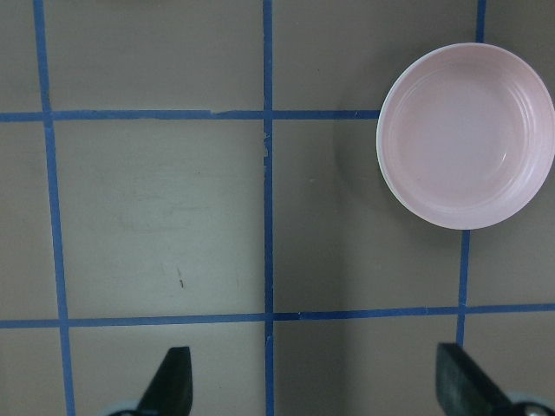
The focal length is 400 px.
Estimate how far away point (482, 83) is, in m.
0.46
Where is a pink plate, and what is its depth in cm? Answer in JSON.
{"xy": [465, 143], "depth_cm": 47.1}
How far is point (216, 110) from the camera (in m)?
0.46
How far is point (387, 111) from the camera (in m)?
0.44
